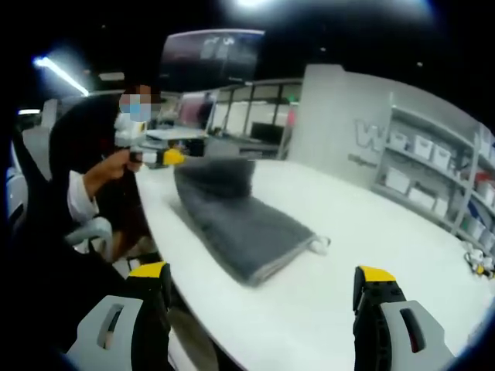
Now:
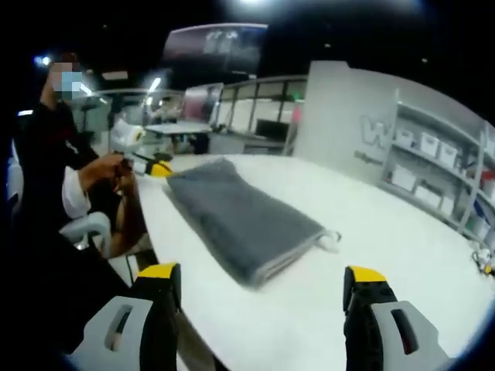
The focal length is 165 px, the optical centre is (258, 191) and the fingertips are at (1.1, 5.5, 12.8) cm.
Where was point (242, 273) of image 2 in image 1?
[241, 276]
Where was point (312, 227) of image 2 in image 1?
[304, 232]
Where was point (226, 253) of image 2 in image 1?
[226, 257]
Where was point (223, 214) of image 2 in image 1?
[222, 221]
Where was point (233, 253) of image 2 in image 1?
[232, 257]
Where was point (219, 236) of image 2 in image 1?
[219, 241]
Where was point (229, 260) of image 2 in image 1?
[229, 263]
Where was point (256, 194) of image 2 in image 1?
[252, 201]
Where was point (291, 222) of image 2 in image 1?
[285, 227]
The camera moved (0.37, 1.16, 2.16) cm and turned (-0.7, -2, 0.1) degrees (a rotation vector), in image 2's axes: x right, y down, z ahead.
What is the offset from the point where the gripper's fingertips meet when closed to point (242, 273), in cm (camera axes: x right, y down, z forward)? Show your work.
In image 1: (241, 276)
Lens distortion: small
Corrected for the turn = (241, 276) rotated by (0.7, 2, -0.1) degrees = (247, 273)
Parallax in x = 247 - 242 = 5 px, too small to triangulate
Estimated depth ≈ 17.6 cm
Right of the camera ≈ -1.8 cm
Down from the camera ≈ 9.7 cm
From the fingertips = (right, down, depth) - fingertips = (-1.8, 9.7, 17.6) - (1.1, 5.5, 12.8) = (-2.9, 4.2, 4.8) cm
Between the fingers? no
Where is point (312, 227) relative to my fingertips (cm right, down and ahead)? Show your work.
In image 1: (304, 232)
Lens distortion: small
Corrected for the turn = (304, 232) rotated by (0.7, 2, -0.1) degrees = (310, 230)
Parallax in y = 230 - 227 = 3 px, too small to triangulate
Estimated depth ≈ 26.6 cm
Right of the camera ≈ 9.3 cm
Down from the camera ≈ 6.1 cm
From the fingertips = (right, down, depth) - fingertips = (9.3, 6.1, 26.6) - (1.1, 5.5, 12.8) = (8.2, 0.6, 13.8) cm
Between the fingers? no
